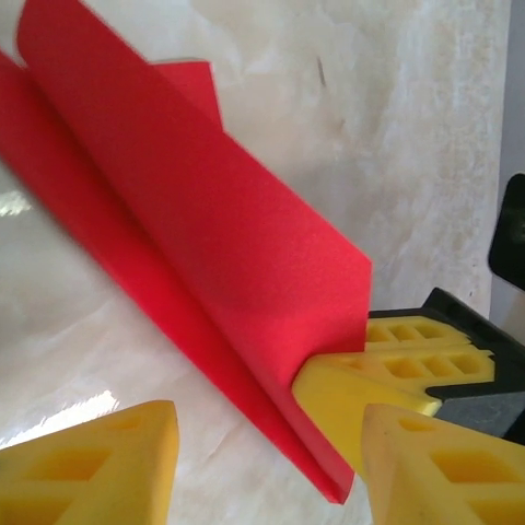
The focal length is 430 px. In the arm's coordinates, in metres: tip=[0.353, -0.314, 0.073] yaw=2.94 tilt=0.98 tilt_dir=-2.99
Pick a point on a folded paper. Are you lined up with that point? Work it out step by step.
Folded paper: at (198, 219)
Where the gripper would land if lowered vertically: (114, 363)
Offset right in the picture ~ 0.007 m
Offset up in the picture ~ 0.043 m
Picture right, in the arm's axes = (cos(yaw), sin(yaw)) = (cos(2.94), sin(2.94)) = (-0.980, 0.200)
Picture up, in the arm's axes = (-sin(yaw), cos(yaw)) = (-0.200, -0.980)
Move = offset right * picture right + offset up * picture up = 0.007 * (-0.980, 0.200) + 0.043 * (-0.200, -0.980) = (-0.015, -0.041) m
New position = tip + move = (0.353, -0.314) + (-0.015, -0.041) = (0.338, -0.355) m
Distance to move = sqrt((-0.015)**2 + (-0.041)**2) = 0.044 m
Lined up (within 0.02 m)? 0.044 >= 0.02, so no
